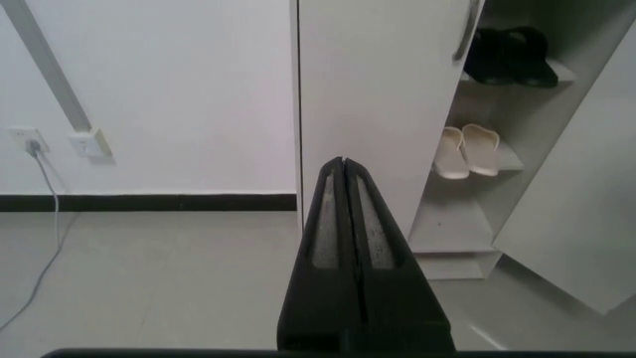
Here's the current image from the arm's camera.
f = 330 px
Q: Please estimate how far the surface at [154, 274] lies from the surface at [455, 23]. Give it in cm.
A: 105.1
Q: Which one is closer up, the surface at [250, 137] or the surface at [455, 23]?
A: surface at [455, 23]
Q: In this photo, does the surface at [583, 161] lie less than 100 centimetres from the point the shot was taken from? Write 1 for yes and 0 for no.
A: 1
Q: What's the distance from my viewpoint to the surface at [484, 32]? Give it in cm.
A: 72.1
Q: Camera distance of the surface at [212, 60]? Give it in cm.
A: 85.1
